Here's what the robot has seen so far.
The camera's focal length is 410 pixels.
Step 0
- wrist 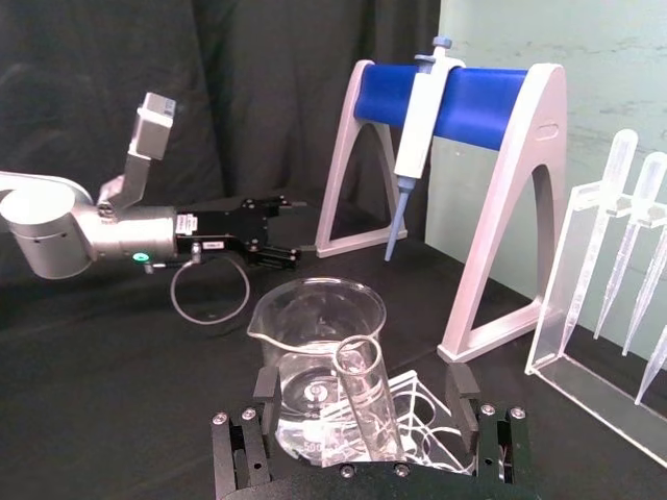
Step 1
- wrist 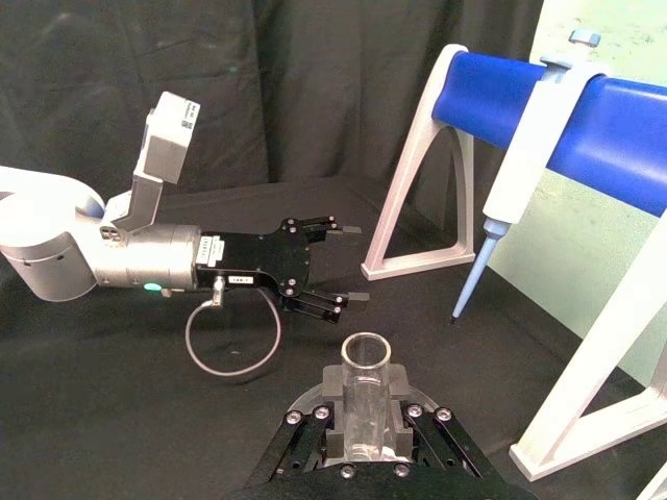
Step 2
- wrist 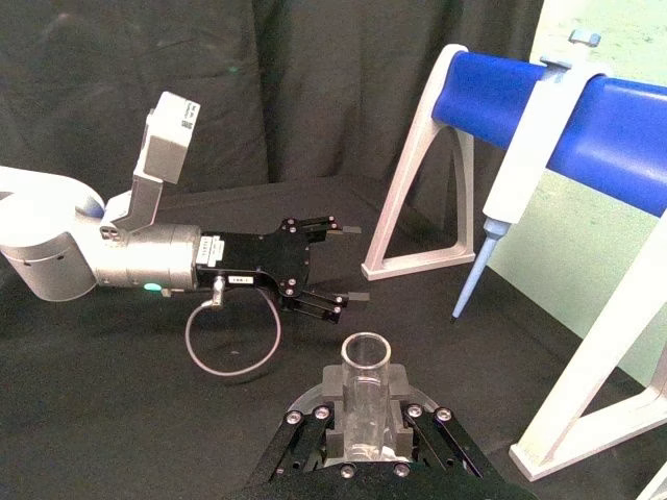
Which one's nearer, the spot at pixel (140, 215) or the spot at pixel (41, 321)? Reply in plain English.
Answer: The spot at pixel (140, 215).
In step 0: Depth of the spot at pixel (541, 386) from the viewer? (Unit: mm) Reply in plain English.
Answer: It's 385mm away.
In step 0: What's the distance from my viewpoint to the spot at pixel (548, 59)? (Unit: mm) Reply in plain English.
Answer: The depth is 712mm.
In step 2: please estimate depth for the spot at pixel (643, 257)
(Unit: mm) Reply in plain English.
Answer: It's 242mm away.
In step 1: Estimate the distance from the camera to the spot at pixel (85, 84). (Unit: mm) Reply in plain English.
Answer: 611mm.
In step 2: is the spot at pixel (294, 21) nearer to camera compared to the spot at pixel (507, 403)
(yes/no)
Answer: no
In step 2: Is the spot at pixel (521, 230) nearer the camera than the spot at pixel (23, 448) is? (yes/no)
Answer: no
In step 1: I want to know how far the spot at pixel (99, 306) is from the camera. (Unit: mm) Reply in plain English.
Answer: Roughly 469mm.
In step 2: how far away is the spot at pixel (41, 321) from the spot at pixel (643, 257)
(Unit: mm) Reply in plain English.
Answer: About 546mm.
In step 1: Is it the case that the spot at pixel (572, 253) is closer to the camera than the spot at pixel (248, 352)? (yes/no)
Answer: no
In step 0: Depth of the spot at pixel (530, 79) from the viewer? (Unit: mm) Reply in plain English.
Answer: Looks like 328mm.
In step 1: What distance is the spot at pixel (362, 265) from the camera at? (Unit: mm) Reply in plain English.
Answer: 545mm.
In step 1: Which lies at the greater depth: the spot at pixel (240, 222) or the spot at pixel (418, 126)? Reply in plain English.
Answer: Probably the spot at pixel (240, 222).
